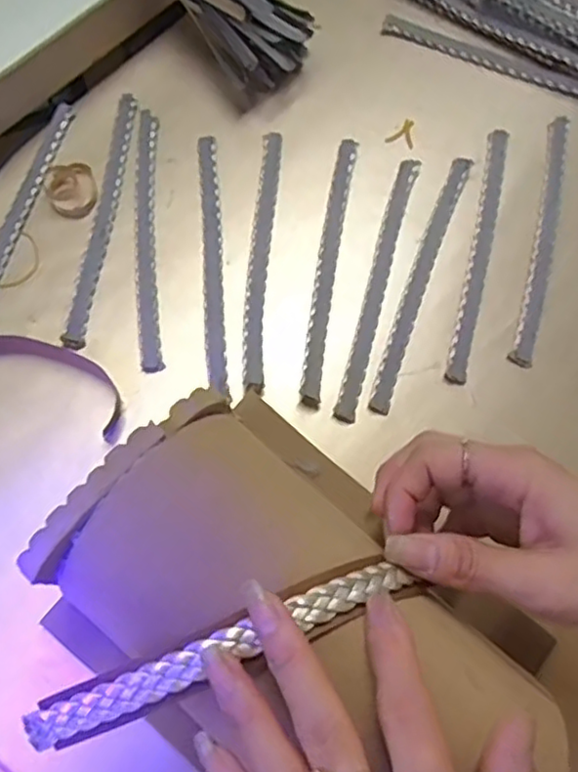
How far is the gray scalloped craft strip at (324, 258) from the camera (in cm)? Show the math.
Edges: (347, 139), (306, 407)
Real size ≈ 17.3 cm
Apparent size = √((347 − 306)² + (407 − 139)²) = 271 px
Focal length ≈ 650 px
Depth = focal length × real size ÷ apparent size = 650 × 17.3 ÷ 271 = 41.5 cm
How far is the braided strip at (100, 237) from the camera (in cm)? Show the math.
Edges: (132, 95), (71, 348)
Real size ≈ 17.1 cm
Apparent size = √((132 − 71)² + (348 − 95)²) = 260 px
Depth = focal length × real size ÷ apparent size = 650 × 17.1 ÷ 260 = 42.8 cm
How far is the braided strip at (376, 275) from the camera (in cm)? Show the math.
Edges: (410, 159), (342, 422)
Real size ≈ 17.2 cm
Apparent size = √((410 − 342)² + (422 − 159)²) = 272 px
Depth = focal length × real size ÷ apparent size = 650 × 17.2 ÷ 272 = 41.1 cm
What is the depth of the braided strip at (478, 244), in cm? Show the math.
Edges: (501, 129), (455, 384)
Real size ≈ 16.8 cm
Apparent size = √((501 − 455)² + (384 − 129)²) = 259 px
Depth = focal length × real size ÷ apparent size = 650 × 16.8 ÷ 259 = 42.2 cm
